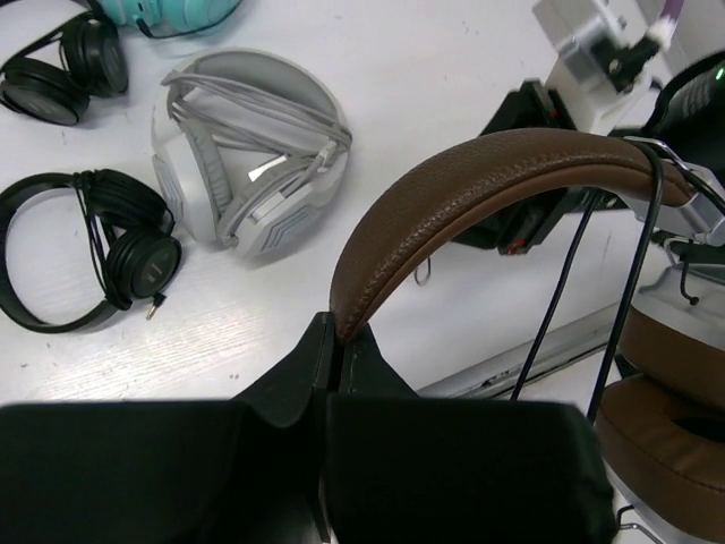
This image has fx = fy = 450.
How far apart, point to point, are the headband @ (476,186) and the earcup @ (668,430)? Around 5.1 inches.
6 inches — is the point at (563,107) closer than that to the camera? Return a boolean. False
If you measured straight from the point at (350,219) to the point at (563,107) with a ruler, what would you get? Roughly 11.1 inches.
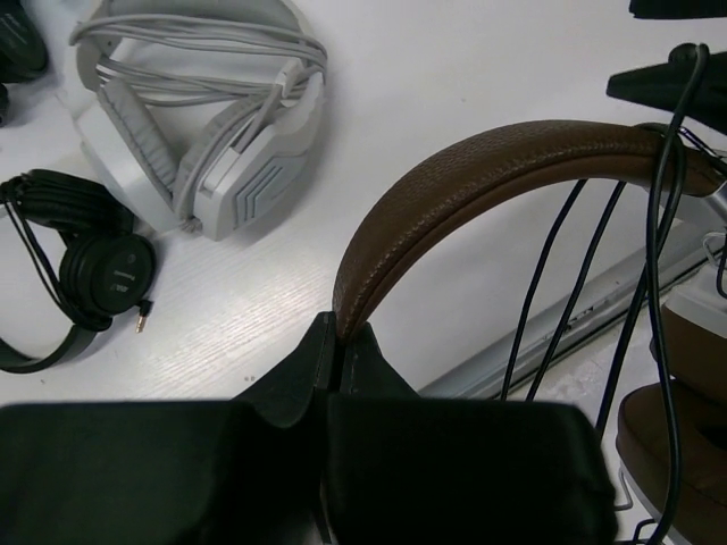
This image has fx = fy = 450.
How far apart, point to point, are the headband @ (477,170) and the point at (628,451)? Around 5.2 inches.
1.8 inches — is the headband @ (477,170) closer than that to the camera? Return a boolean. False
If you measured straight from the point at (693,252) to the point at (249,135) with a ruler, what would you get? Roughly 15.4 inches.
